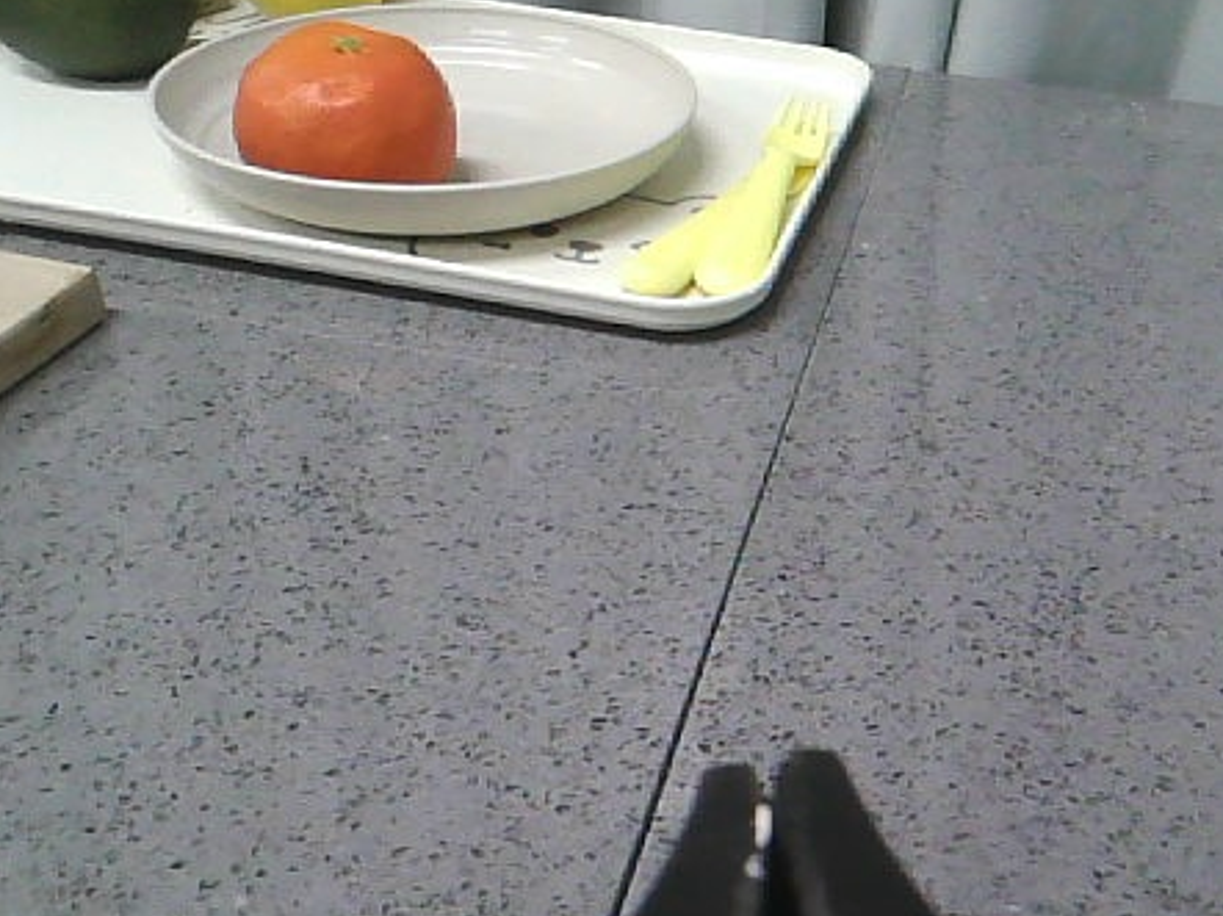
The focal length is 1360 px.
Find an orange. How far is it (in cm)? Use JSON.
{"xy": [344, 101], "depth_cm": 44.1}
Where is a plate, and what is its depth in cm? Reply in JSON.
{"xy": [571, 109], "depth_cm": 57.2}
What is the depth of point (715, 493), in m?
0.37
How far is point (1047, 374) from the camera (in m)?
0.43
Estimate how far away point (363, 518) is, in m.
0.35
